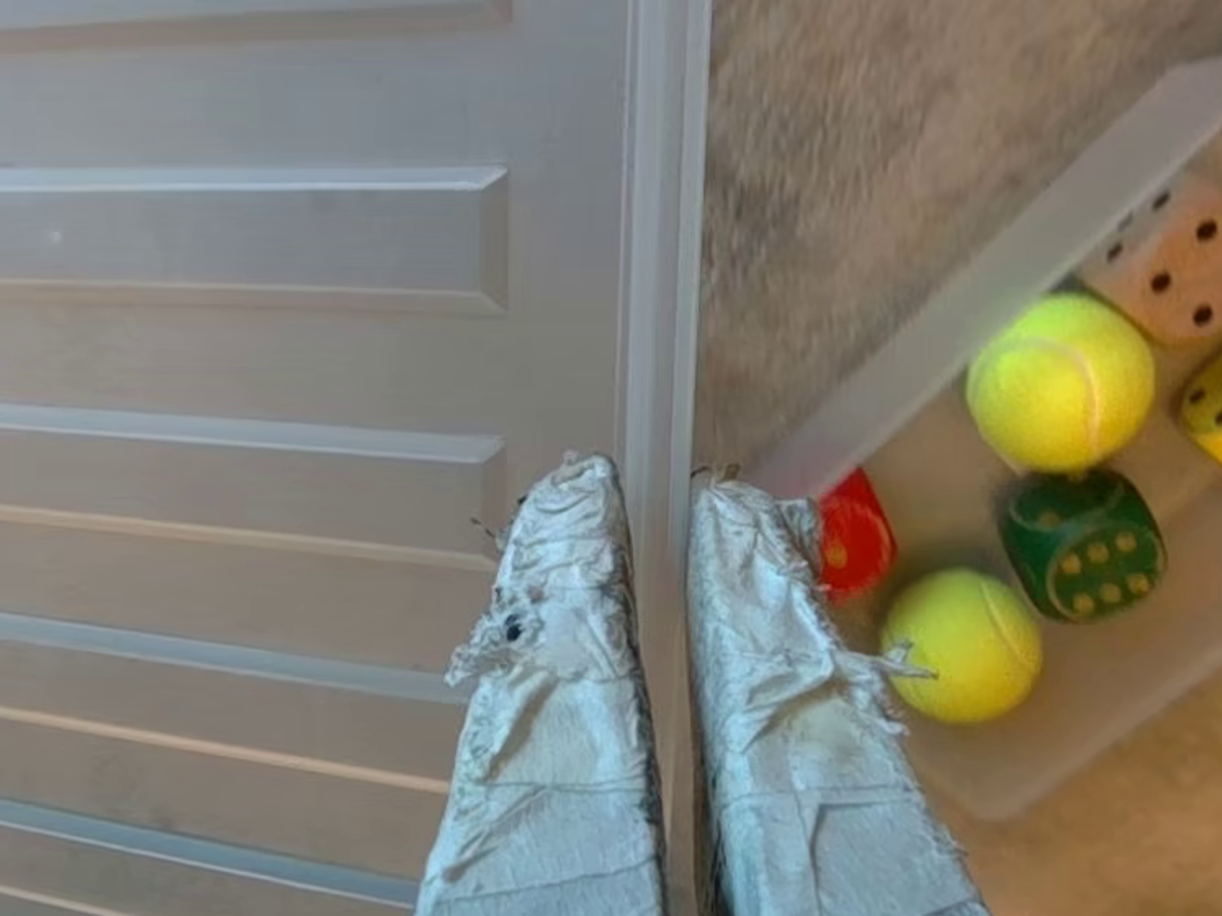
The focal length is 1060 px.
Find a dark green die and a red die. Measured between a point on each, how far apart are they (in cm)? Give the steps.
Dark green die: pixel (1078, 524), depth ≈ 40.9 cm
Red die: pixel (854, 520), depth ≈ 40.6 cm
Difference across the image ≈ 8.9 cm
Depth difference = 40.9 − 40.6 = 0.3 cm
Straight-line distance = √(difference across the image² + depth difference²) = √(8.9² + 0.3²) = 8.9 cm
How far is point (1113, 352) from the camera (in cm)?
36.8
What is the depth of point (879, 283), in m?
0.42
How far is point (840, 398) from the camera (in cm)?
43.5
